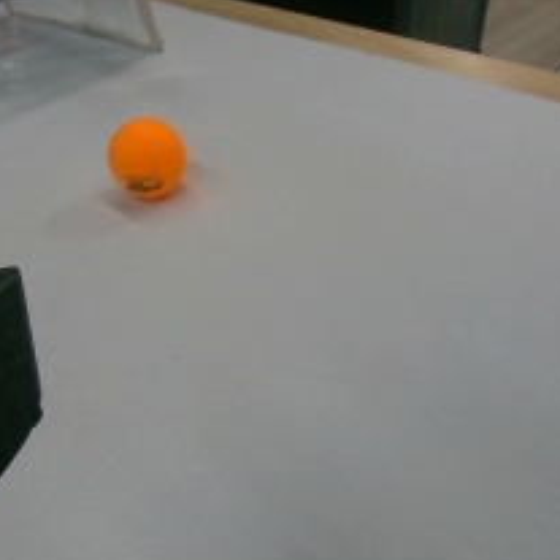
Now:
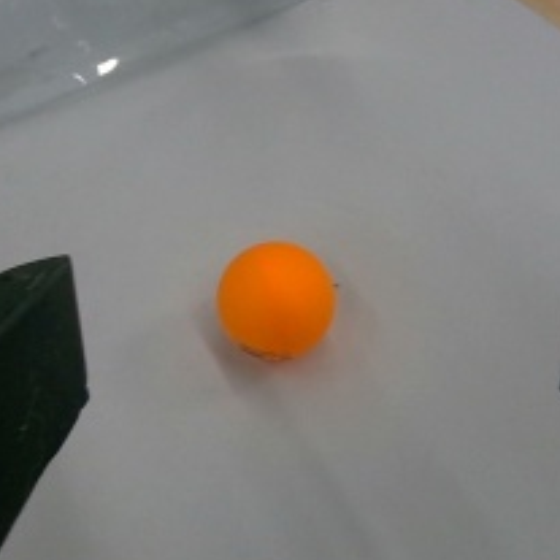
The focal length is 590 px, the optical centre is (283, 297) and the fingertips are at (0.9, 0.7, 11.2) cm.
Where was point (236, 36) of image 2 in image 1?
[103, 79]
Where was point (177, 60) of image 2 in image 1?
[63, 92]
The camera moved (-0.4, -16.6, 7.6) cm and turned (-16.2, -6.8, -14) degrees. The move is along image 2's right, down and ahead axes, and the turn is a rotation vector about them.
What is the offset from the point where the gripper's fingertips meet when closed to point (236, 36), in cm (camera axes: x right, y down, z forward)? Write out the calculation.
In image 1: (103, 79)
Lens distortion: small
With the camera's turn undone = (103, 79) rotated by (16.2, 6.8, 14) degrees = (241, -165)
Disparity in y = -165 - 36 = -201 px
Pixels from centre = -165 - 297 = -462 px
Depth = (focal length · move down - pixels from centre · move ahead) / disparity = (590 · (-16.6) - (-462) · 7.6) / (-201) = (-9794 - (-3511.2)) / (-201) = -6282.8 / (-201) = 31.3 cm
Right of the camera = (x - centre x) · depth / focal length = (236 - 283) · 31.3 / 590 = -2.5 cm
Down from the camera = (y - centre y) · depth / focal length = (36 - 297) · 31.3 / 590 = -13.8 cm
From the fingertips = (right, down, depth) - fingertips = (-2.5, -13.8, 31.3) - (0.9, 0.7, 11.2) = (-3.4, -14.5, 20.1) cm
Is that point where the fingertips would close? no
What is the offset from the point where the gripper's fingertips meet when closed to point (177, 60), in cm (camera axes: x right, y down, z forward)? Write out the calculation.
In image 1: (63, 92)
Lens distortion: small
With the camera's turn undone = (63, 92) rotated by (16.2, 6.8, 14) degrees = (194, -157)
Disparity in y = -157 - 60 = -217 px
Pixels from centre = -157 - 297 = -454 px
Depth = (focal length · move down - pixels from centre · move ahead) / disparity = (590 · (-16.6) - (-454) · 7.6) / (-217) = (-9794 - (-3450.4)) / (-217) = -6343.6 / (-217) = 29.2 cm
Right of the camera = (x - centre x) · depth / focal length = (177 - 283) · 29.2 / 590 = -5.2 cm
Down from the camera = (y - centre y) · depth / focal length = (60 - 297) · 29.2 / 590 = -11.7 cm
From the fingertips = (right, down, depth) - fingertips = (-5.2, -11.7, 29.2) - (0.9, 0.7, 11.2) = (-6.1, -12.4, 18.0) cm
Is that point where the fingertips would close? no
